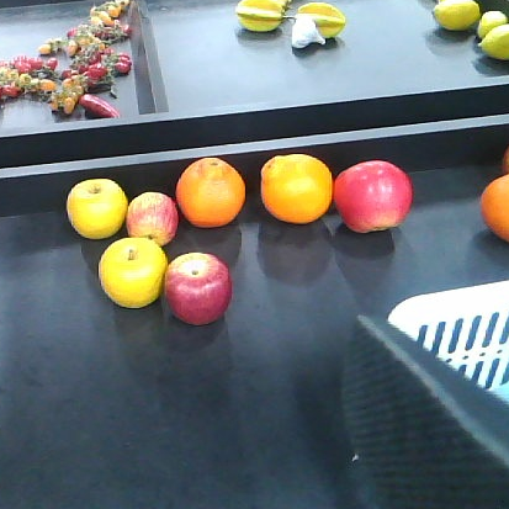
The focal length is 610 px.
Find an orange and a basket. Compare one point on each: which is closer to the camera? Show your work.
Orange: at (210, 189), depth ≈ 76.6 cm
Basket: at (503, 332), depth ≈ 54.6 cm
Depths: 54.6 < 76.6
Closer to the camera: basket
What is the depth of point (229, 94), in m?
1.082
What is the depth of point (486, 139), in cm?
85.7
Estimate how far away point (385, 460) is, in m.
0.100
